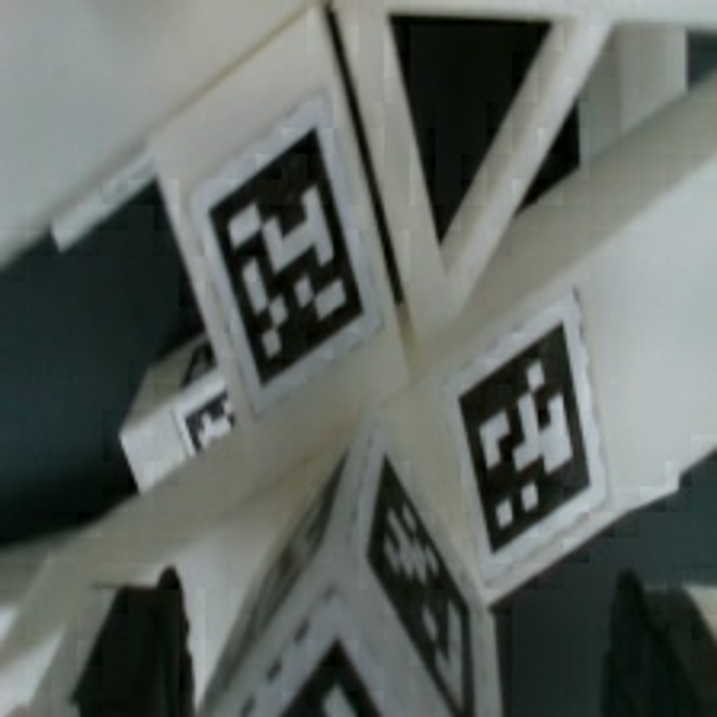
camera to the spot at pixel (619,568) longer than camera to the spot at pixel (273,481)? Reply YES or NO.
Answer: YES
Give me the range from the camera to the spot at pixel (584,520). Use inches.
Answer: 3.8
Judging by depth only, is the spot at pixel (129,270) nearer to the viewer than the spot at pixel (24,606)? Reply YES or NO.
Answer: NO
